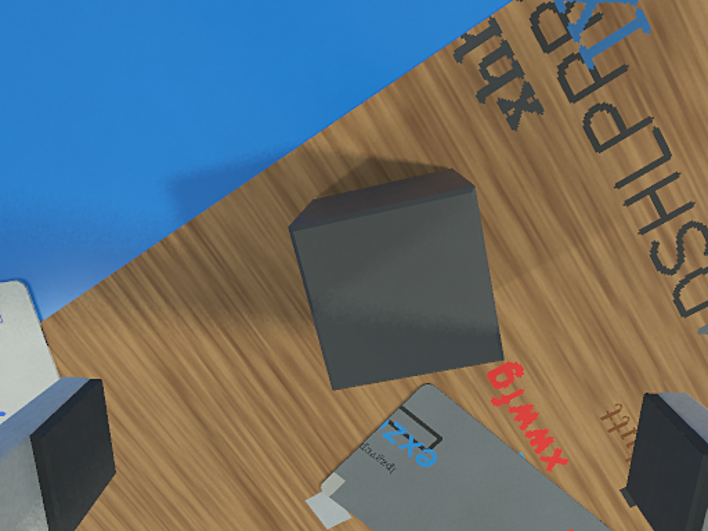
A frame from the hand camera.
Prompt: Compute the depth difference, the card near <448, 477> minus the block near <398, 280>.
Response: The gap is 5.8 centimetres.

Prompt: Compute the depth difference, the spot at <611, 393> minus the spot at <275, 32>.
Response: The gap is 2.2 centimetres.

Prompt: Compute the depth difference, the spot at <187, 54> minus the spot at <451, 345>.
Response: The gap is 2.4 centimetres.

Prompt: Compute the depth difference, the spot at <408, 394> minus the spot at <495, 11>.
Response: The gap is 3.1 centimetres.

